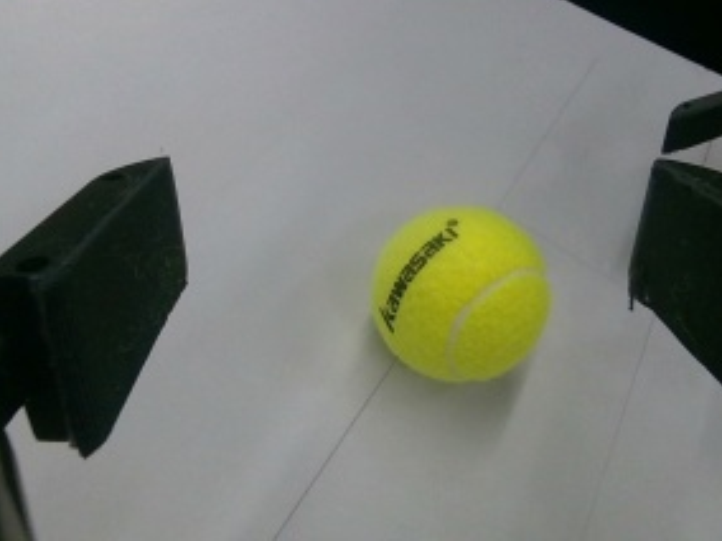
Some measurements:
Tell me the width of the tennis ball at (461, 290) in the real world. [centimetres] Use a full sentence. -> Measured across, the tennis ball at (461, 290) comes to 6.4 centimetres.
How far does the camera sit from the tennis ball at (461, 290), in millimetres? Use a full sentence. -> The tennis ball at (461, 290) appears at a camera distance of 182 millimetres.
